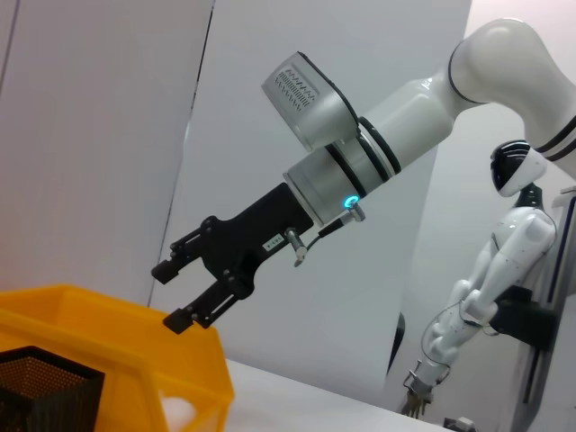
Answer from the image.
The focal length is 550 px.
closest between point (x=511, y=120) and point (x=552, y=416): point (x=552, y=416)
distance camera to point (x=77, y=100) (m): 0.61
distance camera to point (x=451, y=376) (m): 2.45
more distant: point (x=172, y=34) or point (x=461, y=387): point (x=461, y=387)
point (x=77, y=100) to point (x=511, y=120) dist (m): 2.26
